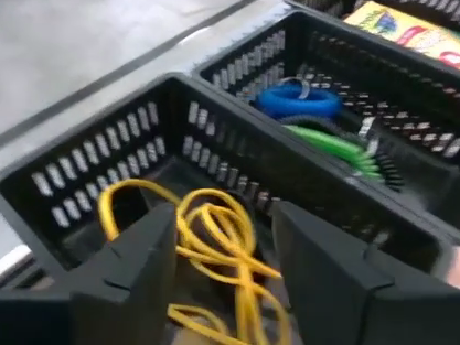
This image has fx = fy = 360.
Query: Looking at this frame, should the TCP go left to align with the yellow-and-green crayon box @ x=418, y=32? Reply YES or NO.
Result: NO.
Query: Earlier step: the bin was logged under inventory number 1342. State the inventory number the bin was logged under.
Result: The bin was logged under inventory number 1342.
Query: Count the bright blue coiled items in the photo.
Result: Just one
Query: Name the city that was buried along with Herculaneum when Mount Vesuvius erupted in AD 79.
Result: The city of Pompeii was buried in that eruption.
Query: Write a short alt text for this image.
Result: Gripper over black bins of coiled cords
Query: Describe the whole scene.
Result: Black slotted plastic bins sit next to a pale grey surface, with dark gripper fingers reaching in from the bottom of the view. The nearest bin holds a tangled yellow cord, while the one behind it holds blue, green and black items. A colourful yellow package is partly visible at the top right.
